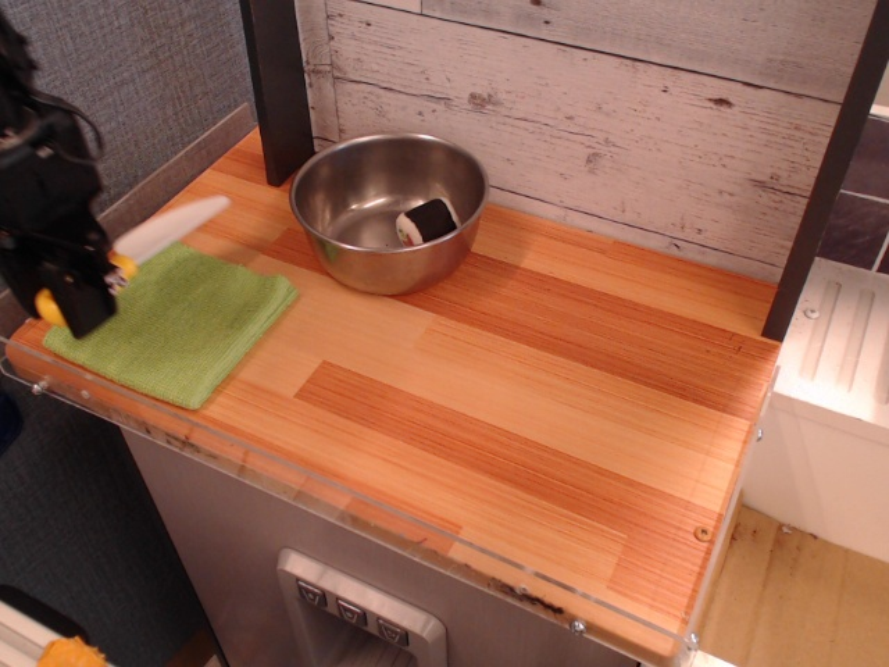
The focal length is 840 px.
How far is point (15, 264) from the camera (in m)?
0.42
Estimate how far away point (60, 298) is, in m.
0.41
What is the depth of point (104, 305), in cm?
43.4
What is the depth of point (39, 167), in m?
0.38
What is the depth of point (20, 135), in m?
0.36
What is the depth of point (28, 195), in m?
0.38
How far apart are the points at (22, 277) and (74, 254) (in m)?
0.06
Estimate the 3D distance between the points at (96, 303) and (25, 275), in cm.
4.0
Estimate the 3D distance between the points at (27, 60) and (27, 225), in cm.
7.3
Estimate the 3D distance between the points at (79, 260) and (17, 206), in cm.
3.6
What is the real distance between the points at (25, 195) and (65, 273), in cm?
3.9
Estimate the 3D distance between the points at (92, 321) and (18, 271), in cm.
4.4
